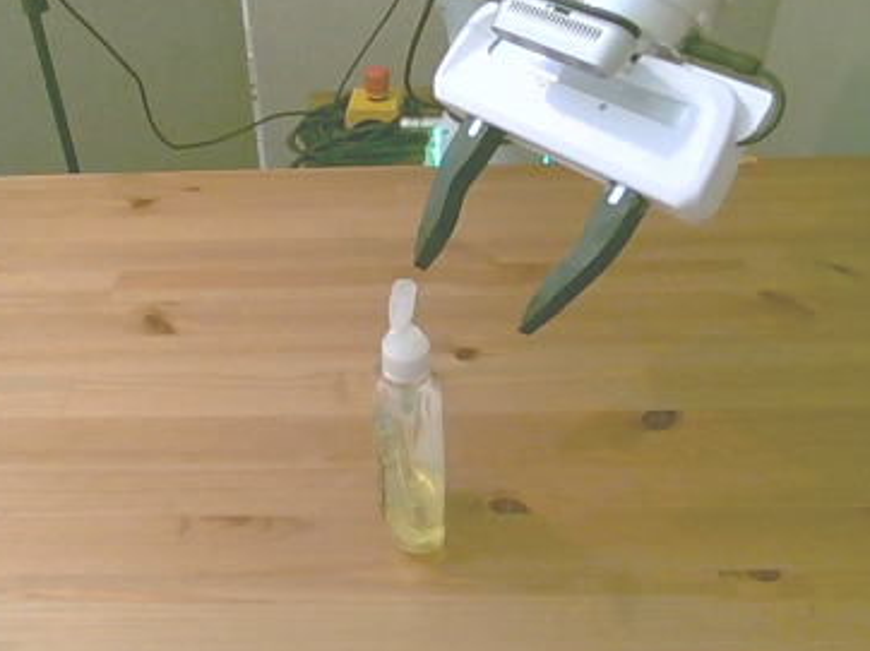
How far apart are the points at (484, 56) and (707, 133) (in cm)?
15.6
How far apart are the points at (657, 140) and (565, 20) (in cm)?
10.3
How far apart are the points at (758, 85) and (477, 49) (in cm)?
17.4
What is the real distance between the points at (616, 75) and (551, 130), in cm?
4.8
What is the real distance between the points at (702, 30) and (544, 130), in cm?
10.6
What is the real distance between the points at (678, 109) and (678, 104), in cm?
0.3
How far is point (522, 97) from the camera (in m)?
0.579
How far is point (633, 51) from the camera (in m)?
0.543
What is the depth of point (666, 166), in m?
0.515
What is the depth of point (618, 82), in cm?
54.8
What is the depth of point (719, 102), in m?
0.508
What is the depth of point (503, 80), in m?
0.590
